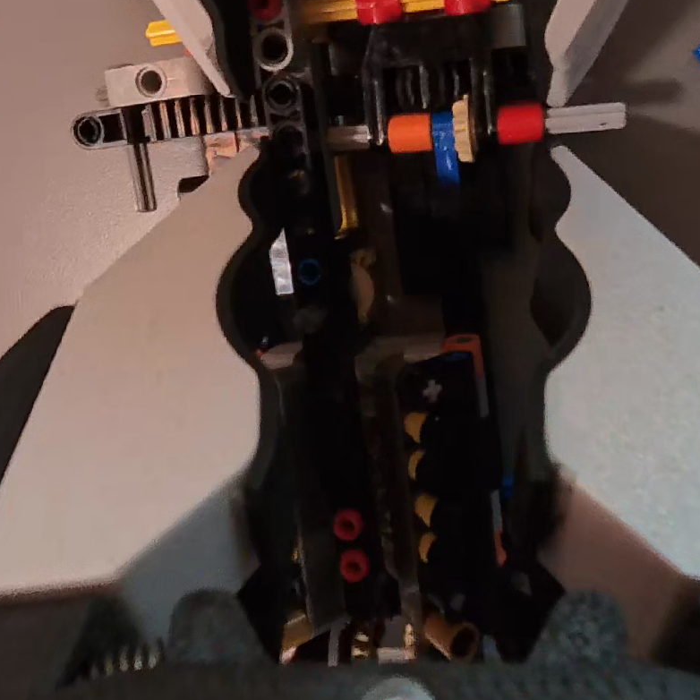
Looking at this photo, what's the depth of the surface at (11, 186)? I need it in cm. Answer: 18.5 centimeters
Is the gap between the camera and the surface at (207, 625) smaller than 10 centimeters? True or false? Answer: true
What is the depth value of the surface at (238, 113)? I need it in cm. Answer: 14.0 centimeters
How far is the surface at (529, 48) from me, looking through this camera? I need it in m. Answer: 0.126 meters
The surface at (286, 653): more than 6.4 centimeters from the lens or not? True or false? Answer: true
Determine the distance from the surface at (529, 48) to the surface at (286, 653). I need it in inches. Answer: 5.0 inches
